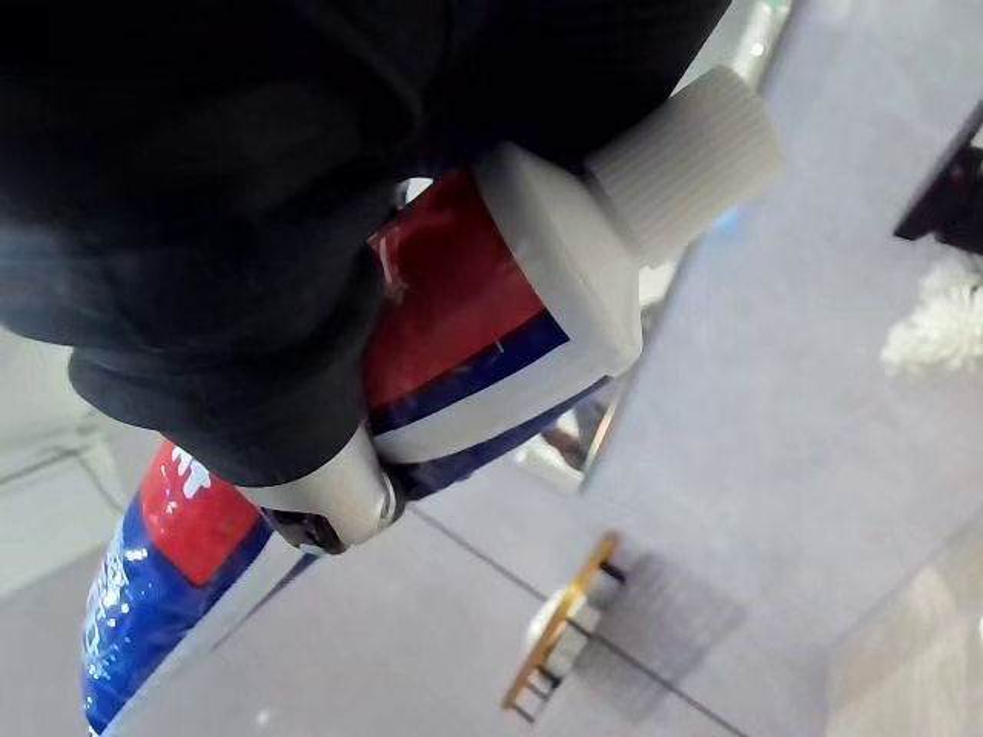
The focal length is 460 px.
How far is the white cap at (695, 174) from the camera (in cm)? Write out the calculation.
Real size: about 1.9 cm
Opposite edges: (652, 115), (724, 213)
Size in pixels = sqrt((724 - 652)^2 + (213 - 115)^2) = 122 px
Depth = focal length * real size / size in pixels = 460 * 1.9 / 122 = 7.2 cm
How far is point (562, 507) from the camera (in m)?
0.66
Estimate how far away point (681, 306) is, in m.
0.46
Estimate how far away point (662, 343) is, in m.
0.49
